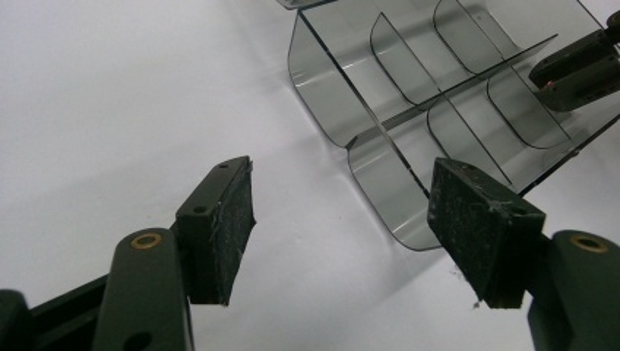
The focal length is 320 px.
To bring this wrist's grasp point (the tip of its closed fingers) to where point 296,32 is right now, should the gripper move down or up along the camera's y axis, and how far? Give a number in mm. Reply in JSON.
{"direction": "up", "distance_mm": 70}

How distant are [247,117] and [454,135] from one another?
12.3 centimetres

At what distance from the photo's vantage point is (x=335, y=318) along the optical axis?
0.472 feet

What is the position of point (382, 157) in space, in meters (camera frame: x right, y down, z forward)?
(0.031, -0.008, 0.138)

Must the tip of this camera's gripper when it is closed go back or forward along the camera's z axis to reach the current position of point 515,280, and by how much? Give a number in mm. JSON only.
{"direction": "back", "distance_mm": 42}

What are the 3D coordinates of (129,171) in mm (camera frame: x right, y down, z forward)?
(-84, -2, 146)

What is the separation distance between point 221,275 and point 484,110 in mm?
200

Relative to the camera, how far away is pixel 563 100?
193 millimetres

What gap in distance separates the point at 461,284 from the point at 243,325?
0.366 ft

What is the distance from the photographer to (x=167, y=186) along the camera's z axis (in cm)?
14.8

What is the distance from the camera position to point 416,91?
0.645 feet

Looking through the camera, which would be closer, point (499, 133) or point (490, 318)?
point (490, 318)

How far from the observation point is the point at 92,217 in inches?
5.37

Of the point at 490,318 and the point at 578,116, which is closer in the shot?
the point at 490,318

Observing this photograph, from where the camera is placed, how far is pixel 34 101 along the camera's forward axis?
14.7 centimetres

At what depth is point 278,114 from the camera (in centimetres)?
17.3

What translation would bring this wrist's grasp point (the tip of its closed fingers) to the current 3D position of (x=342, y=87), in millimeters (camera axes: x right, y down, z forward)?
(4, -41, 27)

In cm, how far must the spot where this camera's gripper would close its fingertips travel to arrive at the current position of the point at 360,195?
5.9

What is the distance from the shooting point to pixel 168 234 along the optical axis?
0.070 meters

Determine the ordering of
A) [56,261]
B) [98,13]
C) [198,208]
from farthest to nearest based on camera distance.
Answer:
1. [98,13]
2. [56,261]
3. [198,208]

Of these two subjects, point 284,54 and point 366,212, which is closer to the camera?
point 366,212

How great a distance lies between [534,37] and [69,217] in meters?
0.303

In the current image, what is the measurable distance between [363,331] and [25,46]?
213 mm

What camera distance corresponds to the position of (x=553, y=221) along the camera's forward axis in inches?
7.62

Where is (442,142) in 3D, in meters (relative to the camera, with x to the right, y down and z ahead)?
(0.079, -0.020, 0.189)

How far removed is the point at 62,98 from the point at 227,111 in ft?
0.253

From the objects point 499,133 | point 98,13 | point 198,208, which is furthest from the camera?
point 499,133
